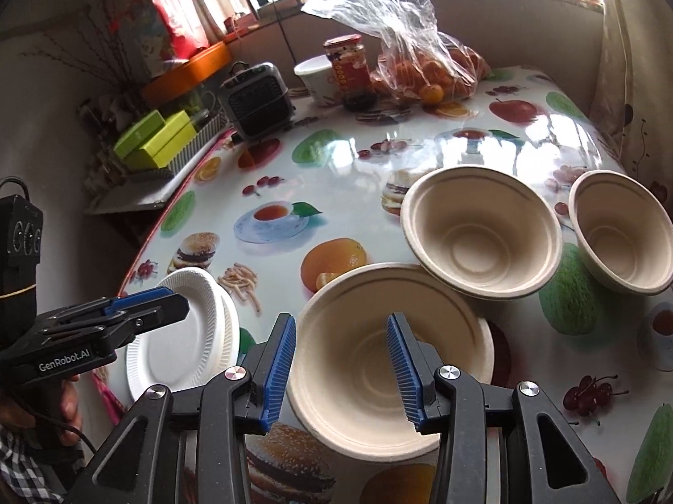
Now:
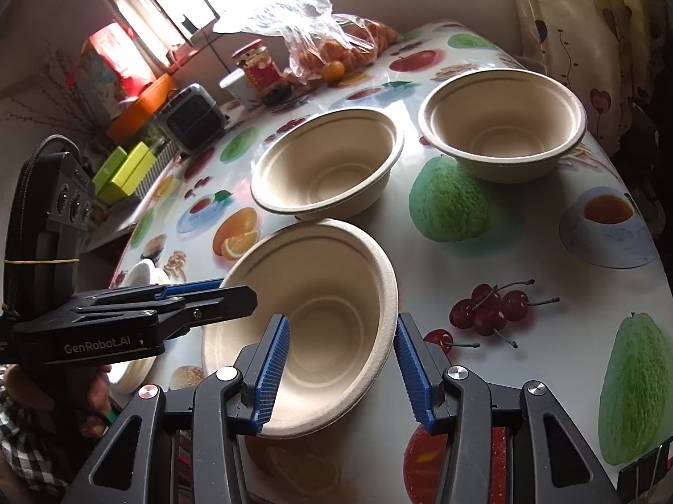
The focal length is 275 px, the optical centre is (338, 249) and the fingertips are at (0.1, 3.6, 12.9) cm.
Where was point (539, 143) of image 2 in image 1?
[635, 259]
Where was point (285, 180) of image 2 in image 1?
[423, 224]
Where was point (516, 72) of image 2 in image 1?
[639, 187]
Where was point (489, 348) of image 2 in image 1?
[583, 425]
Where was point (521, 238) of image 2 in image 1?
[613, 340]
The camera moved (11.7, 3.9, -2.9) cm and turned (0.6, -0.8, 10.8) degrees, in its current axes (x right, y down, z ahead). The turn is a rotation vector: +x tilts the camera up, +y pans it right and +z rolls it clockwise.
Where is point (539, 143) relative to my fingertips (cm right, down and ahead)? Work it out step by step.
In image 1: (635, 259)
Lens distortion: too large to triangulate
Depth by eye ≈ 16.8 cm
Right of the camera ≈ 16.5 cm
Down from the camera ≈ -8.6 cm
From the fingertips = (right, down, depth) - fingertips = (16.5, -8.6, 16.8) - (0.1, 3.6, 12.9) = (16.4, -12.2, 3.9) cm
Would the fingertips close on that exact spot? no
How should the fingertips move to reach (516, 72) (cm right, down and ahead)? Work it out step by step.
In image 1: (639, 187)
Lens distortion: too large to triangulate
Depth by eye ≈ 16.3 cm
Right of the camera ≈ 15.3 cm
Down from the camera ≈ -15.2 cm
From the fingertips = (right, down, depth) - fingertips = (15.3, -15.2, 16.3) - (0.1, 3.6, 12.9) = (15.2, -18.8, 3.4) cm
Would the fingertips close on that exact spot? no
